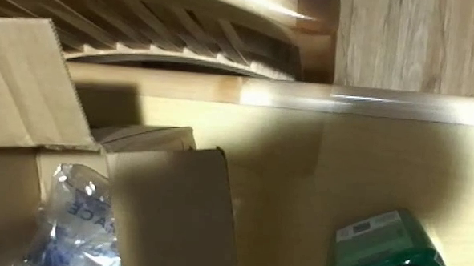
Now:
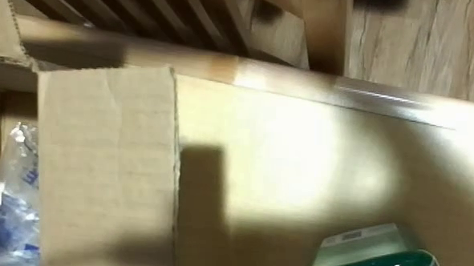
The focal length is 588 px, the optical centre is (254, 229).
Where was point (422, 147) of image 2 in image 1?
[413, 141]
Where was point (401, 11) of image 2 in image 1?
out of view
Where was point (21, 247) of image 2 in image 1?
out of view
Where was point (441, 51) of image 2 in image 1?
[415, 11]
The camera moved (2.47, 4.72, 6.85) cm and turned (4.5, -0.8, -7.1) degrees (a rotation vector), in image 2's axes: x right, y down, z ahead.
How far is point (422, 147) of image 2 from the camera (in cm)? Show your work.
In image 1: (413, 141)
Lens distortion: small
Without the rotation = (413, 141) rotated by (-4.5, 0.8, 7.1) degrees = (427, 208)
Parallax in y = 208 − 147 = 61 px
Pixels from centre = 208 − 229 = -21 px
Depth = (focal length × move down − pixels from centre × move ahead) / parallax = (588 × 4.72 − (-21) × 6.85) / 61 = (2775.36 − (-143.85)) / 61 = 2919.21 / 61 = 47.9 cm
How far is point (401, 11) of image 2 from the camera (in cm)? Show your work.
In image 1: out of view, so can't triangulate
Depth ≈ 122.3 cm
